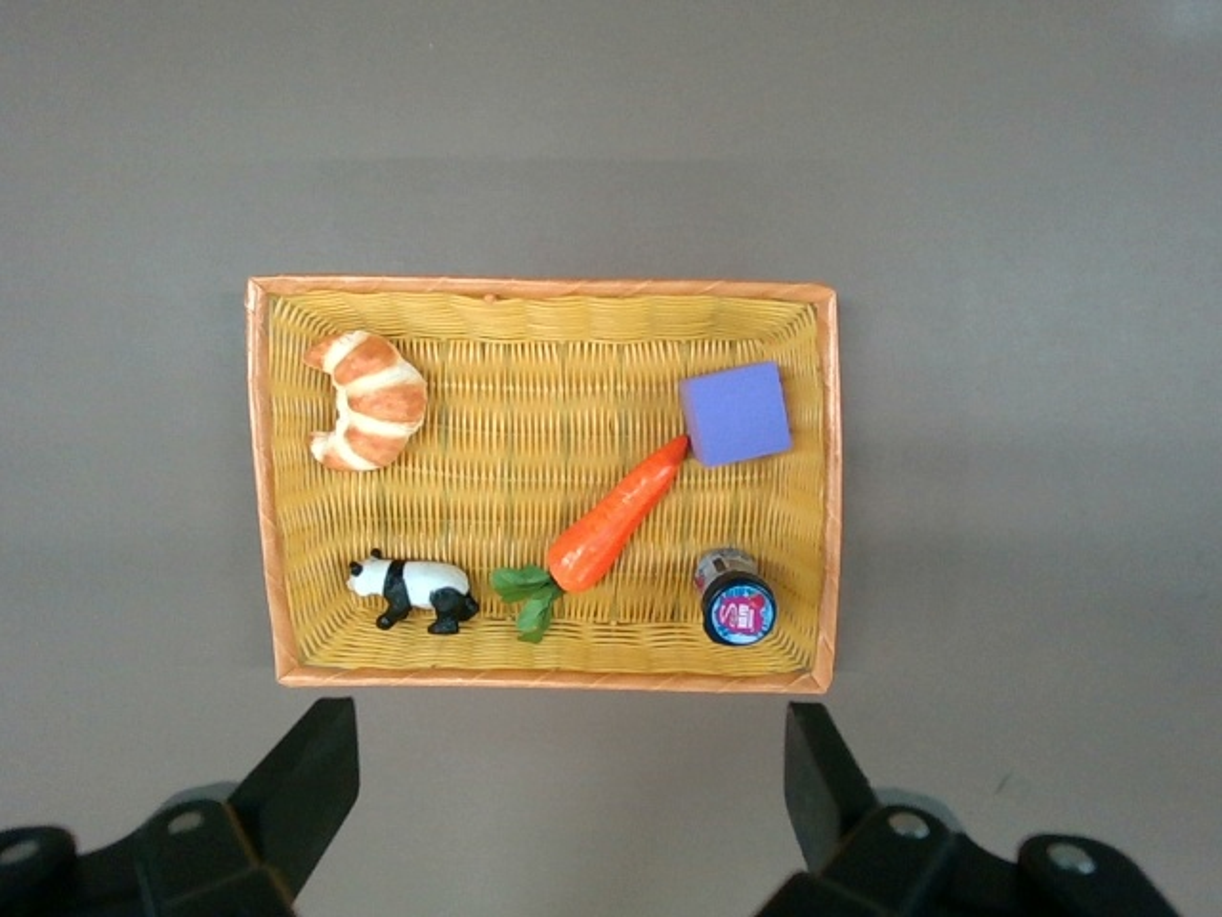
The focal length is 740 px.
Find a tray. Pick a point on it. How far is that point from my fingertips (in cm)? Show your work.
Where the fingertips would meet: at (570, 746), depth ~ 16.4 cm
Tray: at (554, 297), depth ~ 49.6 cm
Ahead = object depth - fingertip depth = 49.6 - 16.4 = 33.2 cm
Right of the fingertips ~ -3.1 cm
Down from the fingertips ~ -17.6 cm
Distance = sqrt(ahead**2 + right**2 + down**2) = sqrt(33.2**2 + (-3.1)**2 + (-17.6)**2) = 37.7 cm
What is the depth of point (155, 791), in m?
0.59
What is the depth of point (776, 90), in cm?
53.6
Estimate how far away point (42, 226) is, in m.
0.54
